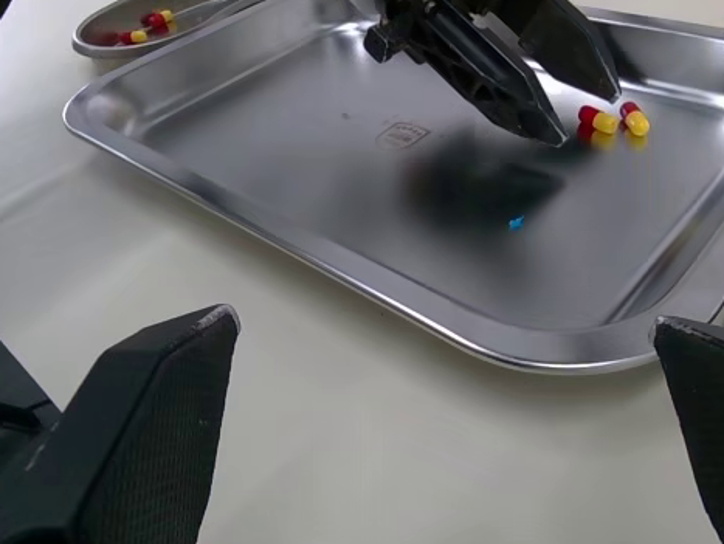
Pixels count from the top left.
1. What is the depth value of pixel (99, 19)?
(1) 9.1 centimetres
(2) 19.3 centimetres
(3) 41.2 centimetres
(3) 41.2 centimetres
2. What is the depth value of pixel (61, 330)?
(1) 10.4 centimetres
(2) 22.5 centimetres
(3) 4.8 centimetres
(2) 22.5 centimetres
3. What is the depth value of pixel (134, 281)?
(1) 24.0 centimetres
(2) 100.1 centimetres
(3) 11.7 centimetres
(4) 49.0 centimetres
(1) 24.0 centimetres
4. What is the depth value of pixel (86, 389)?
(1) 4.2 centimetres
(2) 7.0 centimetres
(2) 7.0 centimetres
5. What is the depth value of pixel (430, 371)?
(1) 18.2 centimetres
(2) 5.2 centimetres
(3) 2.8 centimetres
(4) 9.7 centimetres
(1) 18.2 centimetres
6. What is the depth value of pixel (172, 206)?
(1) 27.4 centimetres
(2) 17.8 centimetres
(1) 27.4 centimetres
